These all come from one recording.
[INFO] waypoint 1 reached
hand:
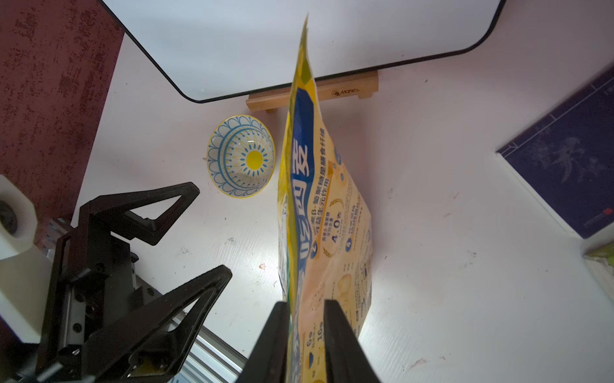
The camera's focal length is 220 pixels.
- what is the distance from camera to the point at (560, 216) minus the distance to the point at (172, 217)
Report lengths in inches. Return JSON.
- {"estimate_in": 2.0}
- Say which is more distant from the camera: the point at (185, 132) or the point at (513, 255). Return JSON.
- {"estimate": "point at (185, 132)"}
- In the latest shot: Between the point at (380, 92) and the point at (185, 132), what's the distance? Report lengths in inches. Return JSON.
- {"estimate_in": 14.5}
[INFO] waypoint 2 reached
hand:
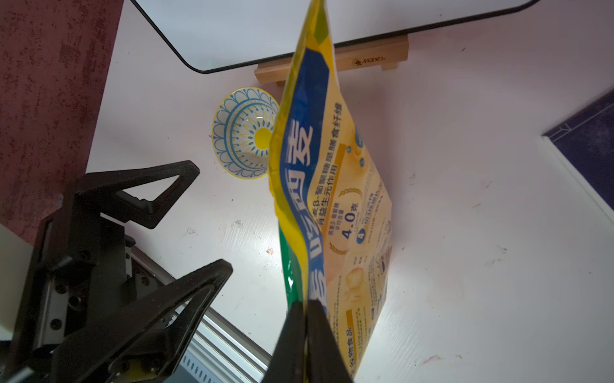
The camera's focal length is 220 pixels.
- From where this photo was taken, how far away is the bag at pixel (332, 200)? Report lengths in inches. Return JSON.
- {"estimate_in": 5.0}
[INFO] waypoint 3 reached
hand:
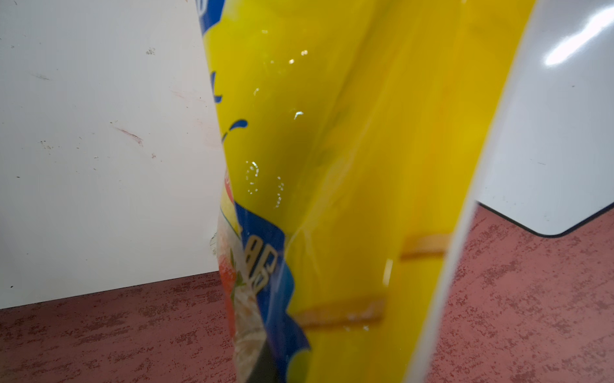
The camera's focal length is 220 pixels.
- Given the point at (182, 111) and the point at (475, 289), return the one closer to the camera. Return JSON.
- {"estimate": "point at (182, 111)"}
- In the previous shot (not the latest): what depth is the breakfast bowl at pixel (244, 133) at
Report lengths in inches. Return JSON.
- {"estimate_in": 14.0}
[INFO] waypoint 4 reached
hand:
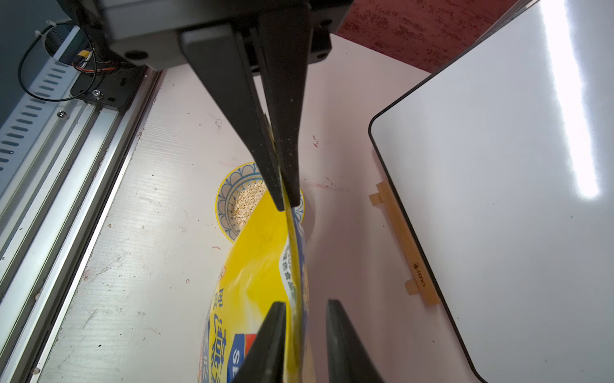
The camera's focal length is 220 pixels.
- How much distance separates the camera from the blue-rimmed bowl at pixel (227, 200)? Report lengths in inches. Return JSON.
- {"estimate_in": 12.2}
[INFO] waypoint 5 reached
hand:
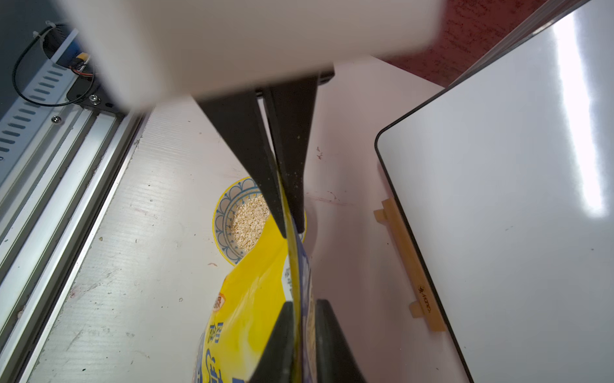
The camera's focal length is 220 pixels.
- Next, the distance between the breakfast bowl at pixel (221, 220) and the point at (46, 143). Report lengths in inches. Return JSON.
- {"estimate_in": 9.9}
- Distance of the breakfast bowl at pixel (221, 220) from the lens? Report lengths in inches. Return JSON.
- {"estimate_in": 11.2}
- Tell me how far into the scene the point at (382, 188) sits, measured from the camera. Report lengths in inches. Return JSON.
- {"estimate_in": 17.2}
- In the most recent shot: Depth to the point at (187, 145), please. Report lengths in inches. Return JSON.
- {"estimate_in": 13.5}
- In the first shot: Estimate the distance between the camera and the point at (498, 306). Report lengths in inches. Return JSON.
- {"estimate_in": 11.9}
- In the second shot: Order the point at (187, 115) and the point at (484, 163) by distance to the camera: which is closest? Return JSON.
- {"estimate": "point at (484, 163)"}
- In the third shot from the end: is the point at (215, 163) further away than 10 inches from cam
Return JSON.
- {"estimate": true}
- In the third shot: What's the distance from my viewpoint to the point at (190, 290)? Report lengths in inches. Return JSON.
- {"estimate_in": 22.6}
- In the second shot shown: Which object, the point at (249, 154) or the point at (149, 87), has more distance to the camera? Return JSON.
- {"estimate": "point at (149, 87)"}
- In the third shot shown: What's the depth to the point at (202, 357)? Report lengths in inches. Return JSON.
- {"estimate_in": 19.5}
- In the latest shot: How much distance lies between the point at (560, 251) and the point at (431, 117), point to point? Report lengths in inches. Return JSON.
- {"estimate_in": 8.2}
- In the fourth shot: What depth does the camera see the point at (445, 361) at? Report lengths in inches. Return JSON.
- {"estimate_in": 14.6}
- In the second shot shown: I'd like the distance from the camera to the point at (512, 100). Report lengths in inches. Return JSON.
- {"estimate_in": 10.4}
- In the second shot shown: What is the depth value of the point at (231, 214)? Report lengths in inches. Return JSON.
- {"estimate_in": 15.5}
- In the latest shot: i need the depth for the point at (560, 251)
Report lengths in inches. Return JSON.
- {"estimate_in": 10.0}
